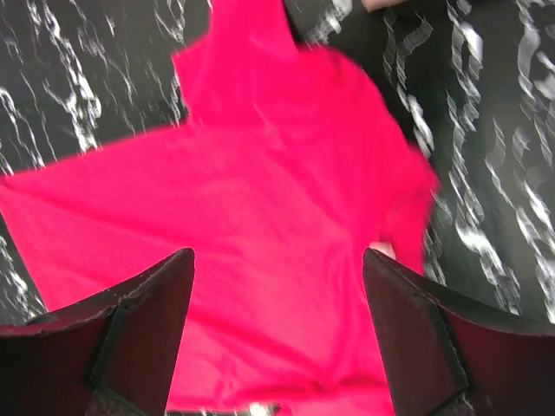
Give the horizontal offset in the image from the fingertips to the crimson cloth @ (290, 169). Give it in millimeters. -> For the crimson cloth @ (290, 169): 12 mm right.
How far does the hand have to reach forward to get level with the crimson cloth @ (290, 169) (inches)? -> 7.7 in.
